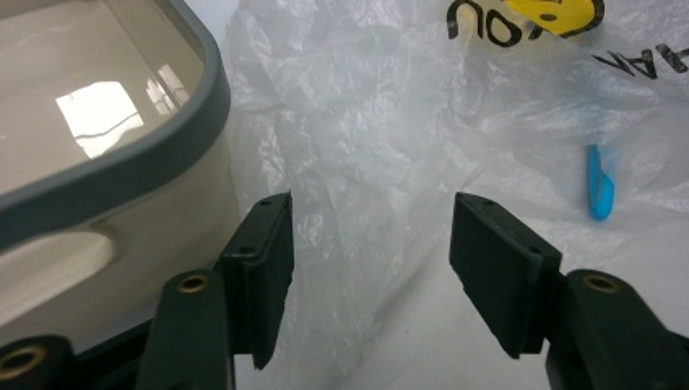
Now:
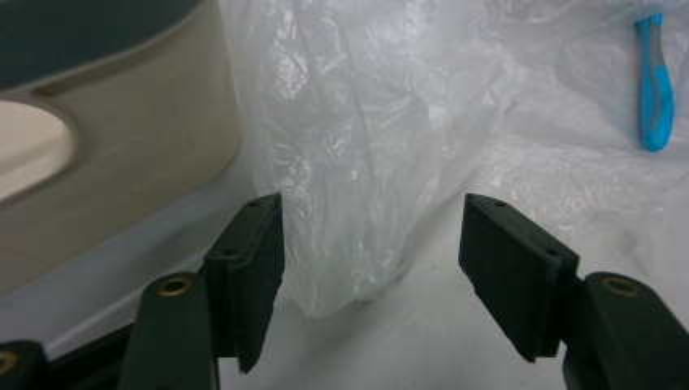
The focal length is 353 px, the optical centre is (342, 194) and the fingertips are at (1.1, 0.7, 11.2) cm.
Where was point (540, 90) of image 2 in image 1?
[500, 167]
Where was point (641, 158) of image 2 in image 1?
[586, 229]
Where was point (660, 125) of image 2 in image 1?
[603, 195]
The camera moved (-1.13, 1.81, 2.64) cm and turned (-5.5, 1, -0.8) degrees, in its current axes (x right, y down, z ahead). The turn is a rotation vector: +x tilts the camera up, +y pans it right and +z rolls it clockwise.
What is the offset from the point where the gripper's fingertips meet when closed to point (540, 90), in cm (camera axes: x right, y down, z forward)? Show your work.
In image 1: (500, 167)
Lens distortion: small
Corrected for the turn = (500, 167) rotated by (5.5, -1, 0.8) degrees = (495, 135)
Disparity in x = 495 - 540 = -45 px
Pixels from centre = 495 - 342 = 153 px
Depth = (focal length · move right - pixels from centre · move ahead) / disparity = (353 · (-1.13) - 153 · 2.64) / (-45) = (-398.89 - 403.92) / (-45) = -802.81 / (-45) = 17.8 cm
Right of the camera = (x - centre x) · depth / focal length = (540 - 342) · 17.8 / 353 = 10.0 cm
Down from the camera = (y - centre y) · depth / focal length = (90 - 194) · 17.8 / 353 = -5.2 cm
Offset = (right, down, depth) - fingertips = (10.0, -5.2, 17.8) - (1.1, 0.7, 11.2) = (8.9, -5.9, 6.6) cm
Would the fingertips close on that exact spot? no
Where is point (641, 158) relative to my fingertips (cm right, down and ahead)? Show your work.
In image 1: (586, 229)
Lens distortion: small
Corrected for the turn = (586, 229) rotated by (5.5, -1, 0.8) degrees = (575, 198)
Disparity in x = 575 - 641 = -66 px
Pixels from centre = 575 - 342 = 233 px
Depth = (focal length · move right - pixels from centre · move ahead) / disparity = (353 · (-1.13) - 233 · 2.64) / (-66) = (-398.89 - 615.12) / (-66) = -1014.01 / (-66) = 15.4 cm
Right of the camera = (x - centre x) · depth / focal length = (641 - 342) · 15.4 / 353 = 13.0 cm
Down from the camera = (y - centre y) · depth / focal length = (158 - 194) · 15.4 / 353 = -1.6 cm
Offset = (right, down, depth) - fingertips = (13.0, -1.6, 15.4) - (1.1, 0.7, 11.2) = (11.9, -2.3, 4.2) cm
Would the fingertips close on that exact spot? no
